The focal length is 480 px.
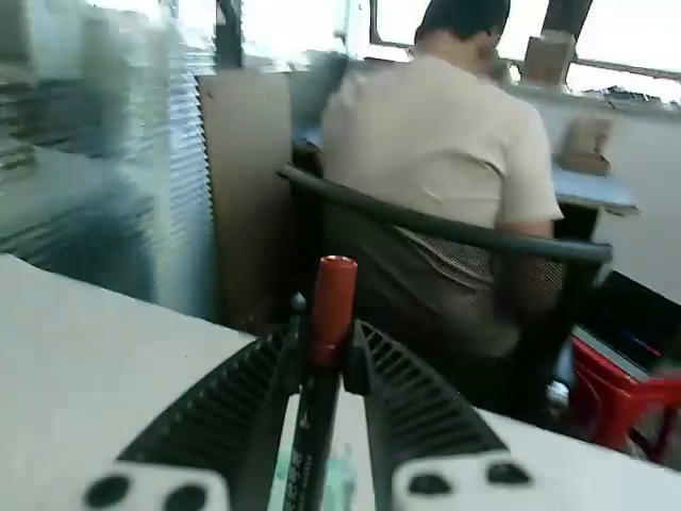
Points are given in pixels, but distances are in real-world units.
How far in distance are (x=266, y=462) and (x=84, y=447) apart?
448mm

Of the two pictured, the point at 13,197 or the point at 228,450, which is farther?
the point at 13,197

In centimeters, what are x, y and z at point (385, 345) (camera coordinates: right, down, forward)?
(0.8, 2.3, 12.2)

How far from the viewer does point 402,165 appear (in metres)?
0.802

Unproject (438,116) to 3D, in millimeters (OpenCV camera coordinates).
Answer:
(140, -226, 779)

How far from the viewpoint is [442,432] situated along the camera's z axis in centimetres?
9.3

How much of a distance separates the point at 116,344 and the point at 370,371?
55.8 cm

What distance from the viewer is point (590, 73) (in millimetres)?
1867

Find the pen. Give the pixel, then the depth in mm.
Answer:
[332, 298], 132 mm

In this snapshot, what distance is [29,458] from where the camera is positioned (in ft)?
1.429

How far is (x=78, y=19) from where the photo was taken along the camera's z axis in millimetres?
828

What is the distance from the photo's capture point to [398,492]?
7.8 centimetres

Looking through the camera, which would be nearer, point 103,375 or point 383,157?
point 103,375

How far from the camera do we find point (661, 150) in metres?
1.796

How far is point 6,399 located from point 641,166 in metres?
2.042

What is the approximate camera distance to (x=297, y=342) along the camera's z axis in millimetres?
125

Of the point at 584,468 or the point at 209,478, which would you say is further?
the point at 584,468

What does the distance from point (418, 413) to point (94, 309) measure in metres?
0.649
